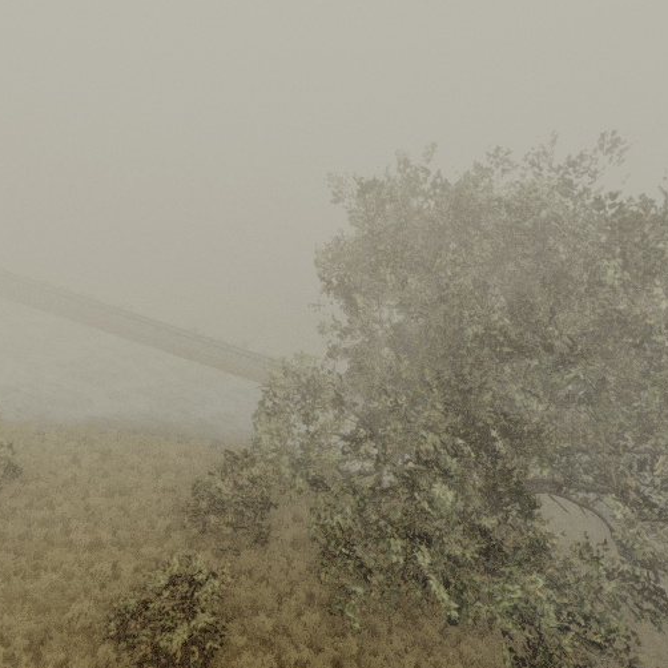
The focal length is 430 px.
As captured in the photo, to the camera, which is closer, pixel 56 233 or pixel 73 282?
pixel 73 282

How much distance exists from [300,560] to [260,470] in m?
3.65

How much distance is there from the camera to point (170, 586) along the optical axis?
1033 centimetres

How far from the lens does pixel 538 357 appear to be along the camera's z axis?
34.1 feet

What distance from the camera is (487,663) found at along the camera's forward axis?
14.6 meters

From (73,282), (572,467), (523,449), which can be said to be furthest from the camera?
(73,282)

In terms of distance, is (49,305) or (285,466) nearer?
(285,466)

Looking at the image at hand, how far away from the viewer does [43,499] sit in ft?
46.4

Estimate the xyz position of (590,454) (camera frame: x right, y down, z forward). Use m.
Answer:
(7.33, 3.40, 12.72)

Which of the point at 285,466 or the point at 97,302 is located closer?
the point at 285,466

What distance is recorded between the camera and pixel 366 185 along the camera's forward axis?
43.8 ft

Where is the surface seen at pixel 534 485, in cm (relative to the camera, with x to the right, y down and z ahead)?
(713, 532, 1586)

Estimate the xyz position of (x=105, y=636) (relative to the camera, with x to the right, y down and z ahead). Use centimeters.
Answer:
(-551, 723, 1063)

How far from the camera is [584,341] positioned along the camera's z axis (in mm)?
10572

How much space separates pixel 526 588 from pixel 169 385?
22.7 metres

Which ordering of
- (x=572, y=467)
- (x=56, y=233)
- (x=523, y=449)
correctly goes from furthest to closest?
1. (x=56, y=233)
2. (x=572, y=467)
3. (x=523, y=449)

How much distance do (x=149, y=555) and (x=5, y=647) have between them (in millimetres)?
3846

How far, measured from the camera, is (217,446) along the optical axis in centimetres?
2195

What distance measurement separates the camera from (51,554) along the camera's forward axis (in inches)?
487

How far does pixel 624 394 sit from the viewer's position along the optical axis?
1179 cm

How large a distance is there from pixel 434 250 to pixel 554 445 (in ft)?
21.6

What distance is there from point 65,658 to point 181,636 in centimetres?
294

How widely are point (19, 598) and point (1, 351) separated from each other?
1805 cm
